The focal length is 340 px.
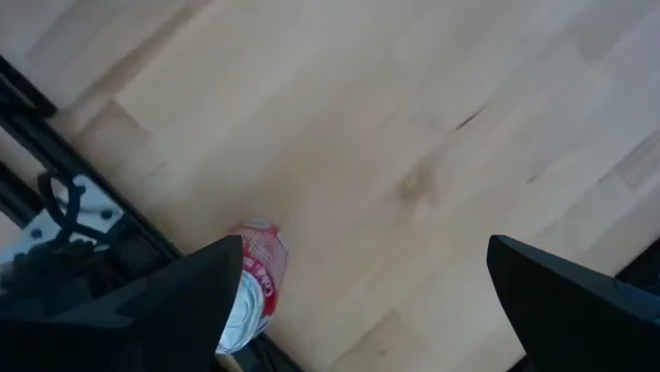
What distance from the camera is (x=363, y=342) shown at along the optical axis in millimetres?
349

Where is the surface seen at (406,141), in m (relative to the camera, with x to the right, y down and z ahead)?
(0.073, -0.043, 0.327)

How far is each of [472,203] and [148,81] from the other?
32.8 cm

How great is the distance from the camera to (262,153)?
32.2cm

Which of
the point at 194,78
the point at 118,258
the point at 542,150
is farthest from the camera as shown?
the point at 542,150

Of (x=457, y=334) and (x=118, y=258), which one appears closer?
(x=118, y=258)

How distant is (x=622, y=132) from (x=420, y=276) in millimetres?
247

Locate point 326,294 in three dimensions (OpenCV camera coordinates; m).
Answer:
(-0.003, 0.108, 0.341)

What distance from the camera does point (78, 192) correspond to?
292 mm

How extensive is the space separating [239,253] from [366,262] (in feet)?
0.819

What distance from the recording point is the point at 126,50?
1.005 ft

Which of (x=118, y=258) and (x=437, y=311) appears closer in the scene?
(x=118, y=258)

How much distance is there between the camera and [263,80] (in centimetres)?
31.5

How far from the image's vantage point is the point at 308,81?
317 millimetres

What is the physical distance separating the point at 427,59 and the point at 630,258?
300 millimetres

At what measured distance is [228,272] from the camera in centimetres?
9.5

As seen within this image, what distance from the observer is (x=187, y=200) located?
32.3 cm

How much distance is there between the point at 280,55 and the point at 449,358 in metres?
0.350

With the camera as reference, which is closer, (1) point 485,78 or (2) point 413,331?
(1) point 485,78

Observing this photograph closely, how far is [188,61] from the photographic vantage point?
31.0cm

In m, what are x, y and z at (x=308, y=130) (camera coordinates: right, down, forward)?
(-0.020, -0.052, 0.322)

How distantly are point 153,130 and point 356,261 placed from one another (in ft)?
0.750

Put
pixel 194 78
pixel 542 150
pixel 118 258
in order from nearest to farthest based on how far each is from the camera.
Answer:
pixel 118 258 → pixel 194 78 → pixel 542 150
